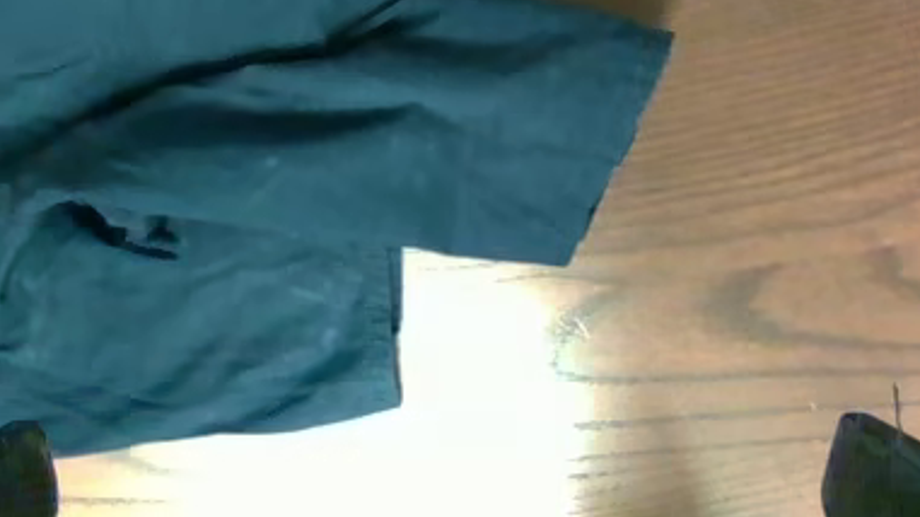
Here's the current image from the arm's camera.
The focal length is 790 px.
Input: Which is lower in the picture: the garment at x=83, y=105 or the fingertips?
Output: The fingertips.
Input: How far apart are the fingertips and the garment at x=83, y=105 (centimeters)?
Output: Roughly 34.0 centimetres.
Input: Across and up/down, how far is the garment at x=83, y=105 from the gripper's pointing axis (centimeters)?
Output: 17.1 centimetres left and 4.7 centimetres down.
